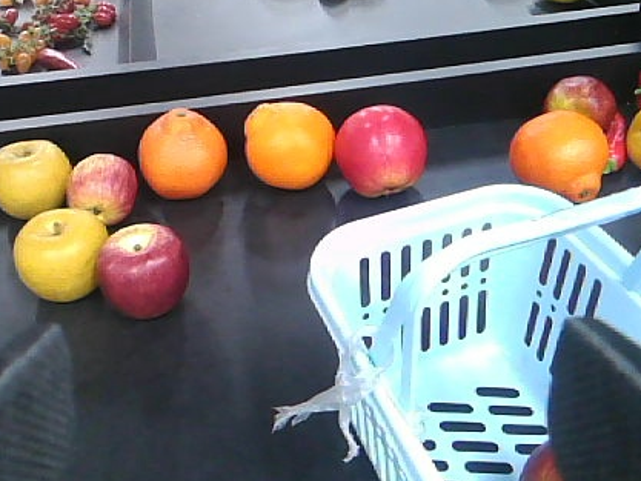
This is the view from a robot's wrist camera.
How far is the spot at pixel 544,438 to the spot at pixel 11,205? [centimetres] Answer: 53.1
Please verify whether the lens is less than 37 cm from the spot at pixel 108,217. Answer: no
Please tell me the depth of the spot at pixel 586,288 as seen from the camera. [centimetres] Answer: 51.9
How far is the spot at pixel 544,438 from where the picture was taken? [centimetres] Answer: 56.5
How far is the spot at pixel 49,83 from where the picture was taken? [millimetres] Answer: 875
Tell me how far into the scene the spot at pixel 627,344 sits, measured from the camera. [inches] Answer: 4.3
